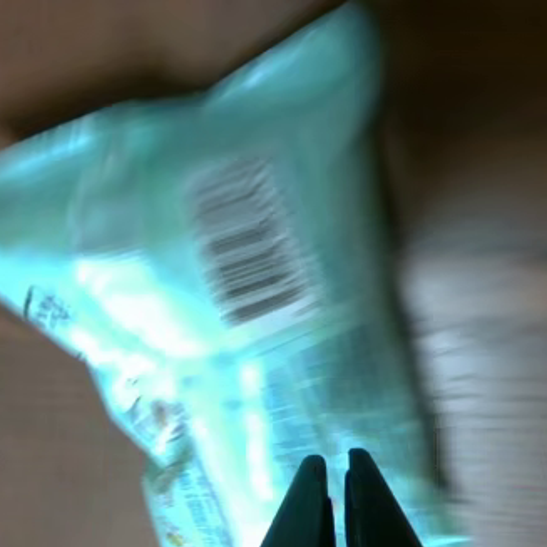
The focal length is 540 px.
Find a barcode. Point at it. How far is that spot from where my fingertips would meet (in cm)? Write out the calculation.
Where the fingertips would meet: pixel (320, 498), depth ~ 9.5 cm
Barcode: pixel (256, 275), depth ~ 10.0 cm
Ahead = object depth - fingertip depth = 10.0 - 9.5 = 0.5 cm
Right of the fingertips ~ -1.2 cm
Down from the fingertips ~ -3.9 cm
Total distance = sqrt(ahead**2 + right**2 + down**2) = sqrt(0.5**2 + (-1.2)**2 + (-3.9)**2) = 4.1 cm
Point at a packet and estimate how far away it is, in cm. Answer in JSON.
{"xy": [168, 228], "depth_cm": 9.7}
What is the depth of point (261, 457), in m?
0.117
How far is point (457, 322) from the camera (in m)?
0.115
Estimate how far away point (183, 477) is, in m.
0.125
